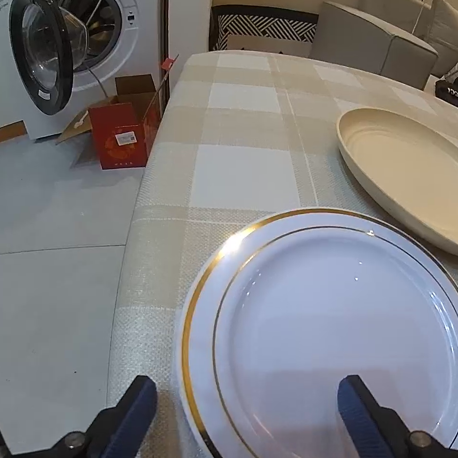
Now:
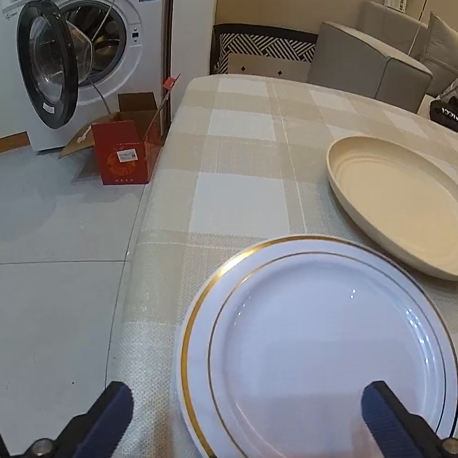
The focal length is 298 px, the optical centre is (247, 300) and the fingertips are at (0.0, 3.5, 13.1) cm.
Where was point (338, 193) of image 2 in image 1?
[350, 164]
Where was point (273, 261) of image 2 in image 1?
[281, 236]
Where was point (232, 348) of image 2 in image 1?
[239, 332]
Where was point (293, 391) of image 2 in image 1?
[305, 378]
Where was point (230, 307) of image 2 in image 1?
[237, 287]
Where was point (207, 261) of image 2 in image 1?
[210, 237]
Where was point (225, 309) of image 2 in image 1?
[230, 290]
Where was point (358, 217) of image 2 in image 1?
[373, 189]
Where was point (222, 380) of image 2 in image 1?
[228, 368]
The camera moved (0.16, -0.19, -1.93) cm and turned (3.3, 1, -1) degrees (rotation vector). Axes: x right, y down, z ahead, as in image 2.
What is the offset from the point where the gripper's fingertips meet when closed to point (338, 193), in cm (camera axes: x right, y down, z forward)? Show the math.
Match in image 1: (350, 164)
Lens distortion: too large to triangulate
Estimated depth ≈ 22.1 cm
Right of the camera ≈ 7.3 cm
Down from the camera ≈ -8.6 cm
From the fingertips = (right, down, depth) - fingertips = (7.3, -8.6, 22.1) - (0.0, 3.5, 13.1) = (7.3, -12.1, 9.0) cm
Between the fingers? no
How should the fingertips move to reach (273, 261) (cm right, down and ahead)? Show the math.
Match in image 1: (281, 236)
Lens distortion: small
Without the rotation = (281, 236) rotated by (-3.3, -1, 1) degrees = (276, 254)
Shift in y = 254 - 261 = -7 px, too small to triangulate
Estimated depth ≈ 19.4 cm
Right of the camera = (x - centre x) × depth / focal length = (273 - 247) × 19.4 / 298 = 1.7 cm
Down from the camera = (y - centre y) × depth / focal length = (261 - 300) × 19.4 / 298 = -2.5 cm
From the fingertips = (right, down, depth) - fingertips = (1.7, -2.5, 19.4) - (0.0, 3.5, 13.1) = (1.7, -6.0, 6.3) cm
Between the fingers? no
